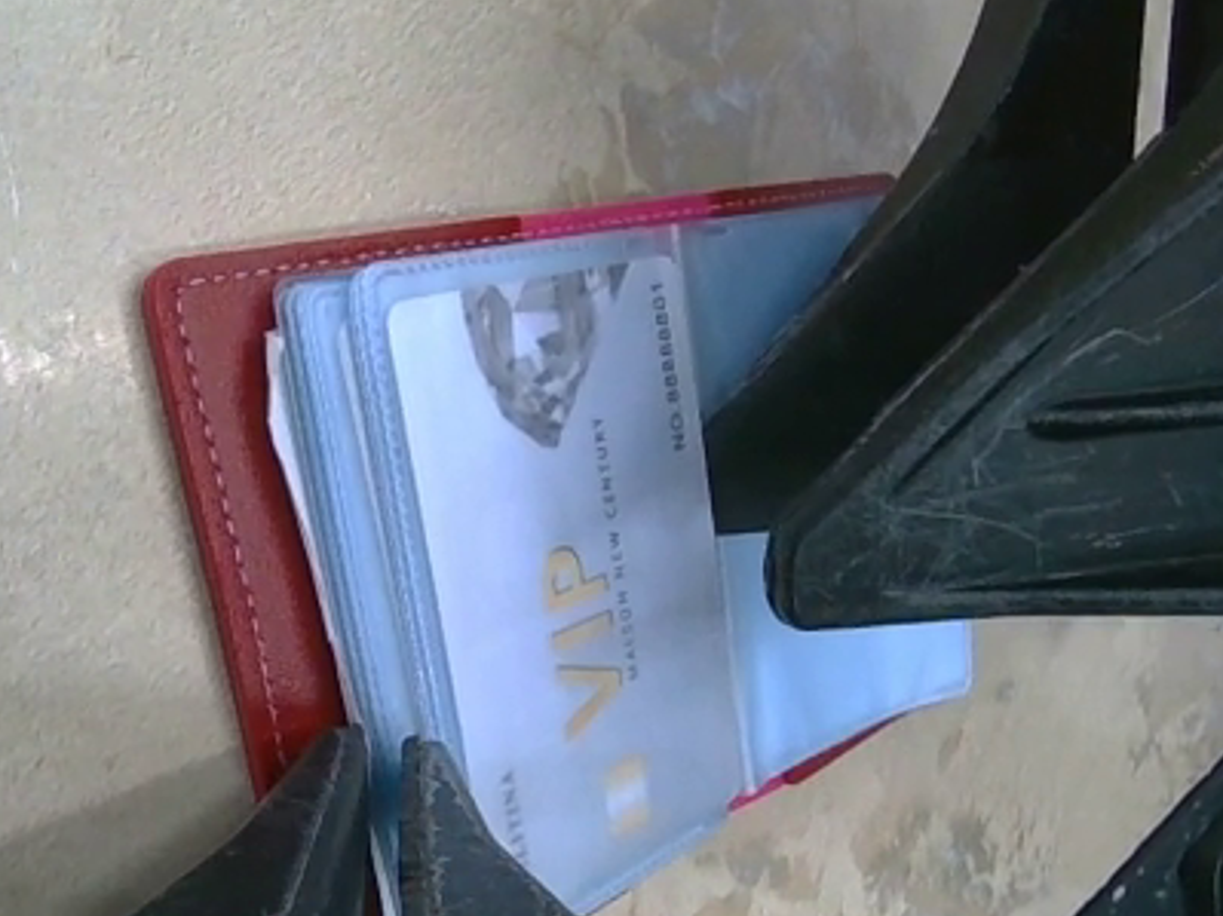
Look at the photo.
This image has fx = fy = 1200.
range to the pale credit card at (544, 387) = 6 inches
